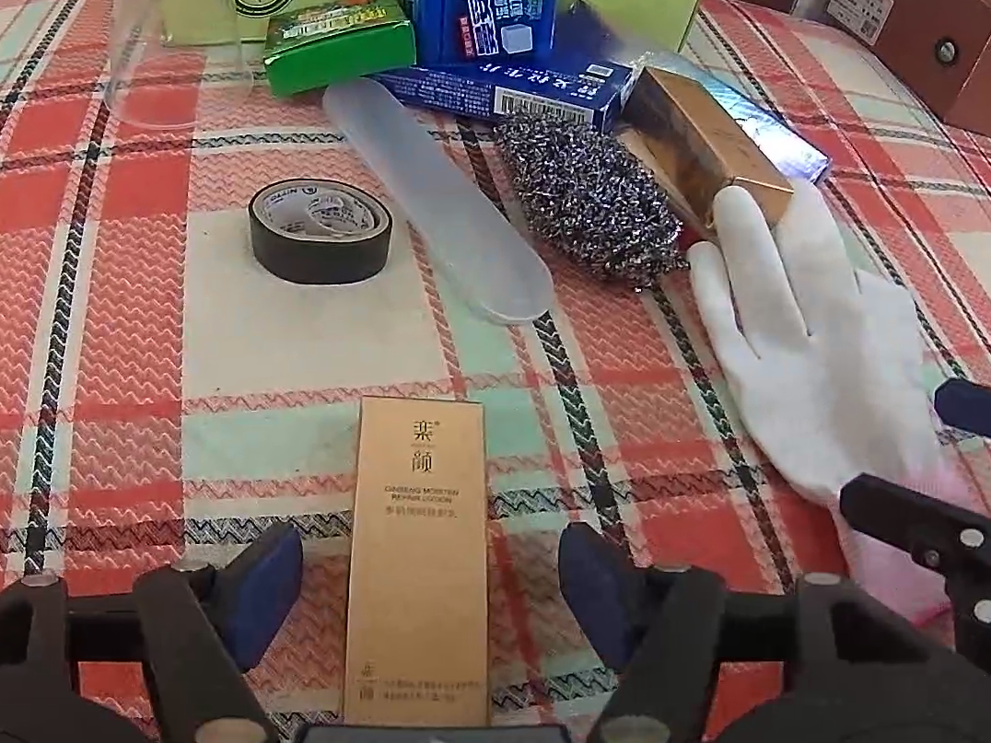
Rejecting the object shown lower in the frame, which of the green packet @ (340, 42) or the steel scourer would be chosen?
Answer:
the green packet
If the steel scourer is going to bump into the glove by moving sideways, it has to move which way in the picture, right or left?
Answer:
right
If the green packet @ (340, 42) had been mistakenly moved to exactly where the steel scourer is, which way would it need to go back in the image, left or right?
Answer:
left
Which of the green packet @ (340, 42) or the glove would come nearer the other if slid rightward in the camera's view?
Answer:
the green packet
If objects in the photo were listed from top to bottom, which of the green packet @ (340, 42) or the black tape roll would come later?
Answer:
the black tape roll
